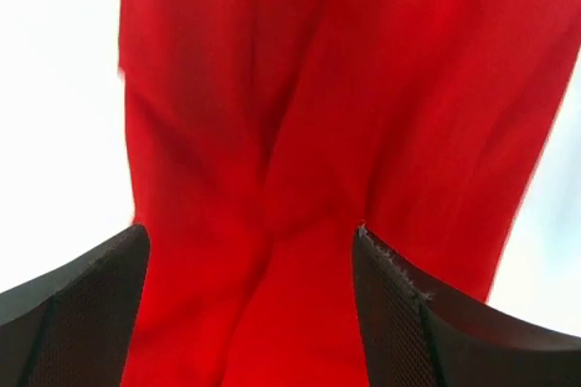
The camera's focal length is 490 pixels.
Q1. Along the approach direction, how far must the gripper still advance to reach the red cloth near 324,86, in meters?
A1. 0.112 meters

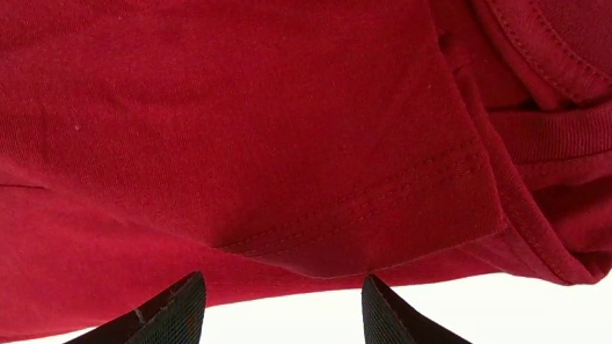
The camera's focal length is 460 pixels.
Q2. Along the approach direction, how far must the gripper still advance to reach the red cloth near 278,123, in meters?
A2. 0.035 meters

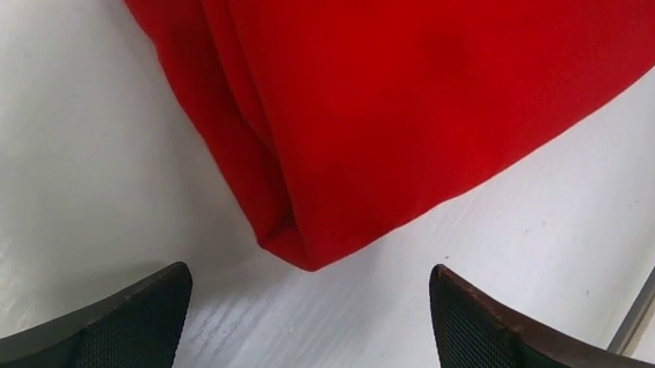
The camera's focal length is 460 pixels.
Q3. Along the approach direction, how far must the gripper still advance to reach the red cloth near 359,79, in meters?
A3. 0.038 meters

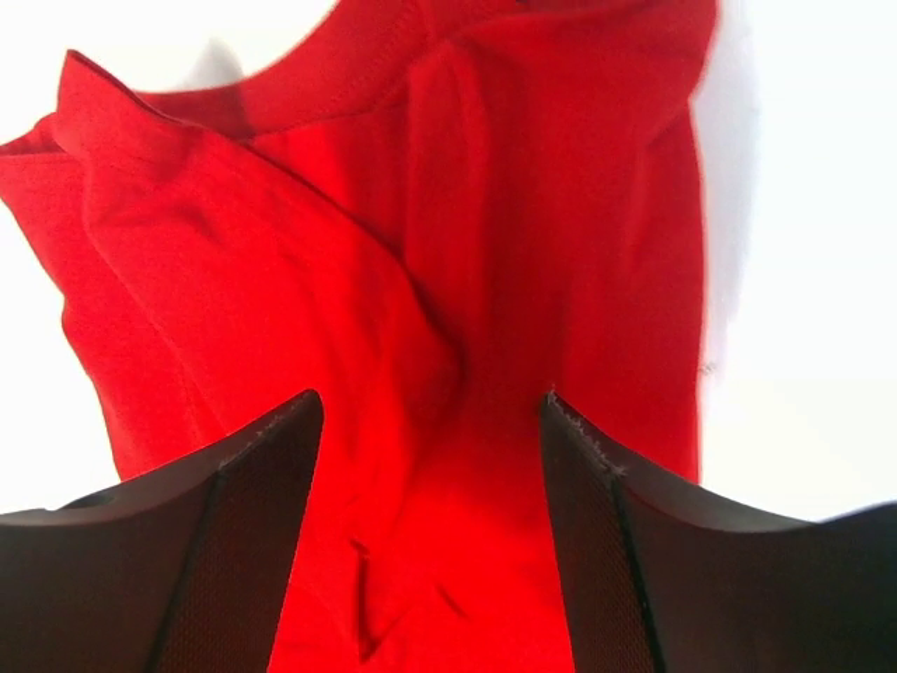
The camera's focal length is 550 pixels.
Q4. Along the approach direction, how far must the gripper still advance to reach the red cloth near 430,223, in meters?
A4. 0.047 meters

